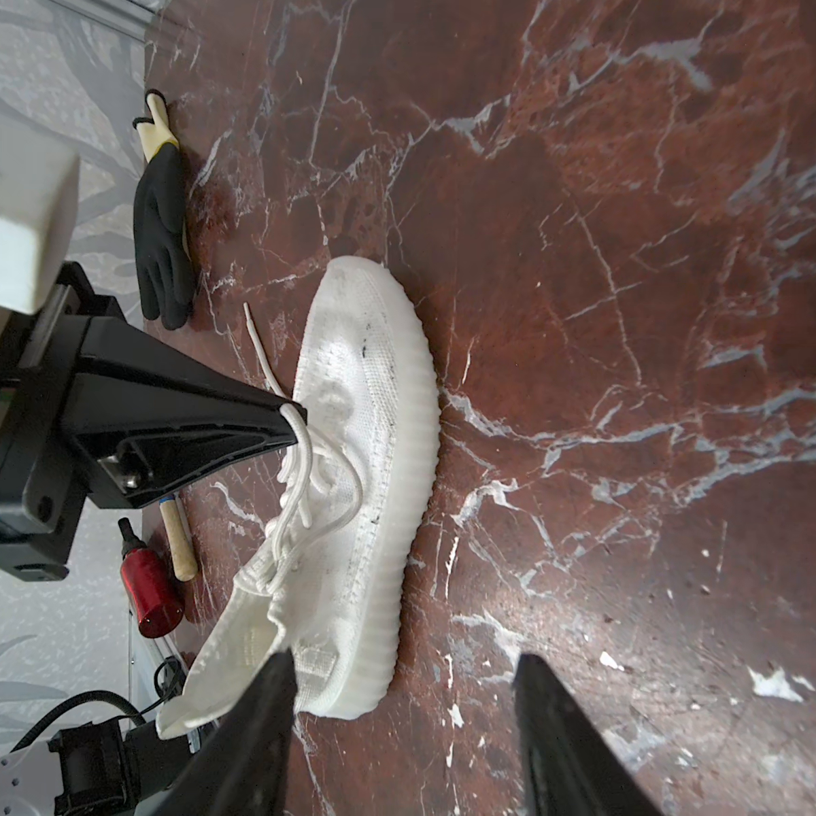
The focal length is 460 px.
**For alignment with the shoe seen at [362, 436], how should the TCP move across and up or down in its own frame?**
Left by 0.6 in, then down by 1.0 in.

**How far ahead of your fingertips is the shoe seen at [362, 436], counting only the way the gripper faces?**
About 5.3 in.

